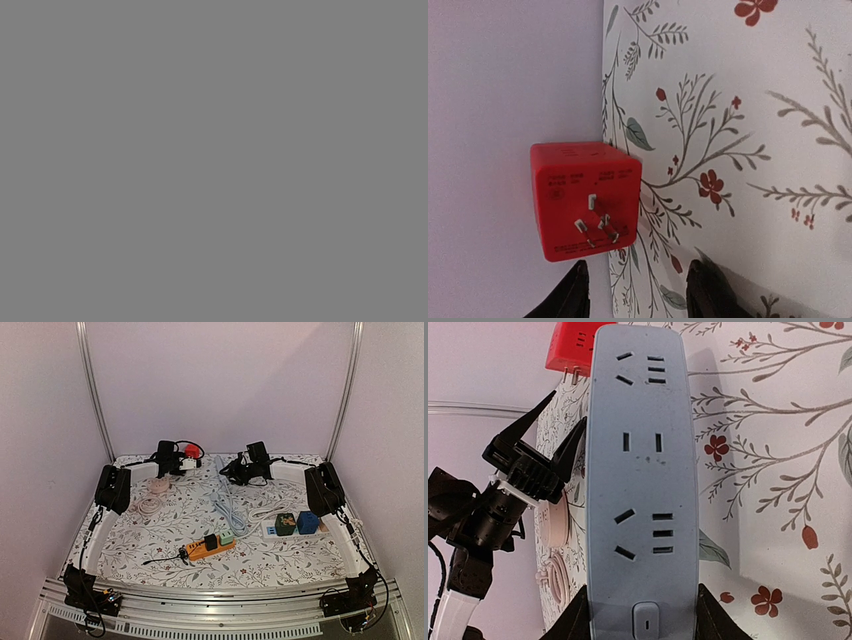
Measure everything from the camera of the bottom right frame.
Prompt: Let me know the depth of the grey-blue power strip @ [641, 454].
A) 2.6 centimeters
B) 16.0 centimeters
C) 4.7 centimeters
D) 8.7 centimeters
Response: D

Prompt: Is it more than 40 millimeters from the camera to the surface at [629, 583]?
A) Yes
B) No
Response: A

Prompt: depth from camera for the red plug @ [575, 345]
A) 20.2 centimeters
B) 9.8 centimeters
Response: A

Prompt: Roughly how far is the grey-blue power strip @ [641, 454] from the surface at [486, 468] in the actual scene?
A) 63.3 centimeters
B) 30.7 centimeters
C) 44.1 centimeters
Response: A

